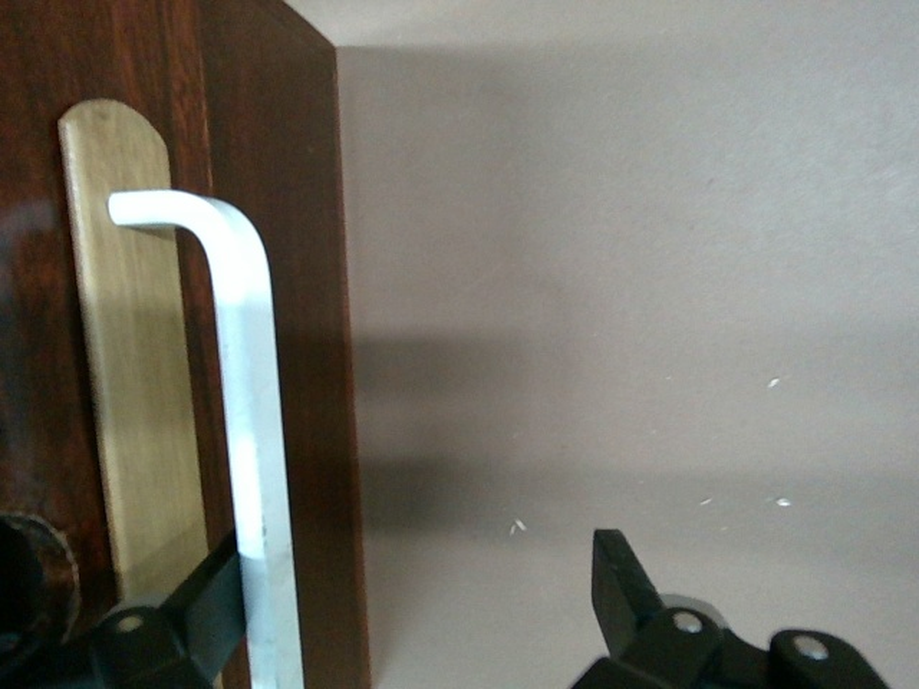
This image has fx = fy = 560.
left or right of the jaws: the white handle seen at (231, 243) Left.
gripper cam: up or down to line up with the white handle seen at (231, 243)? Up.
